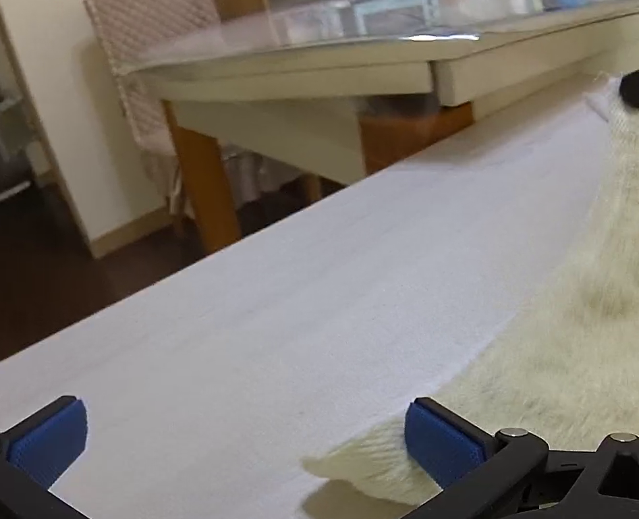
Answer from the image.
<question>How far back from the lens is pixel column 299, row 116, in meters?</question>
<answer>0.549</answer>
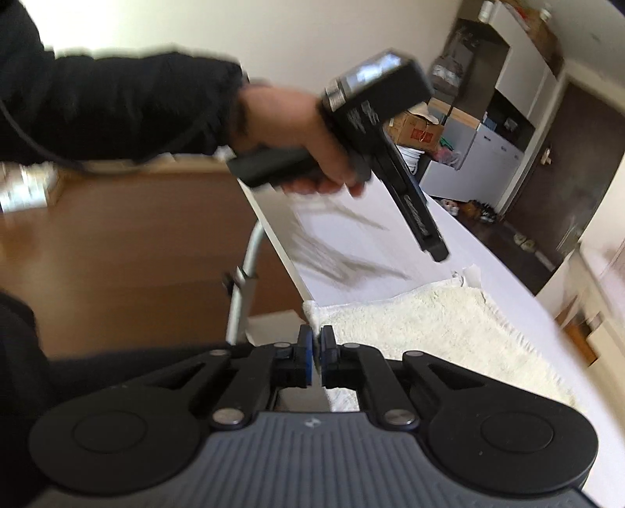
<question>How far back from the lens is pixel column 449, row 330, in meters?</question>
<answer>0.224</answer>
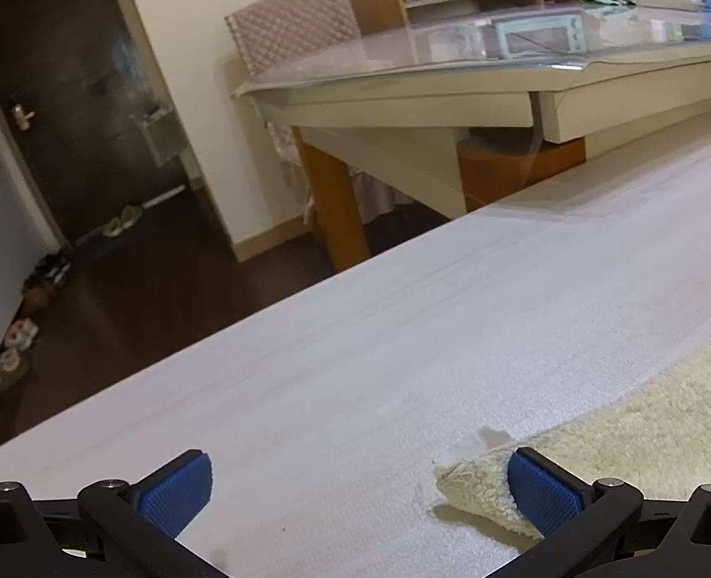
<question>How far back from the lens is pixel column 119, row 192, in meters?</question>
<answer>2.886</answer>
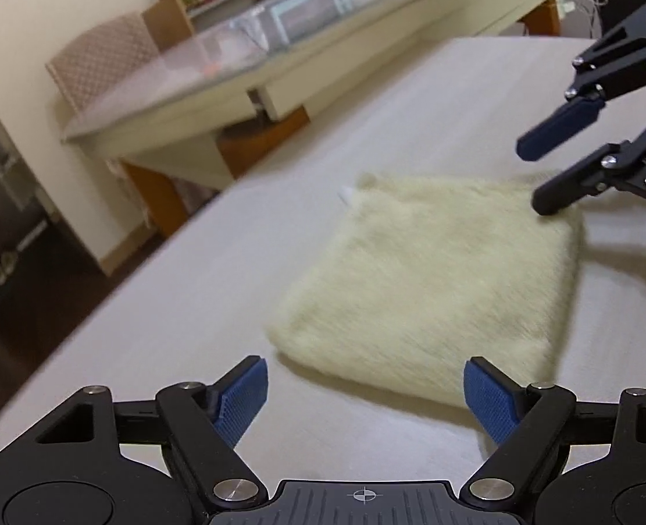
<question>How far back from the lens is pixel column 445, row 17, in meters?</question>
<answer>0.568</answer>
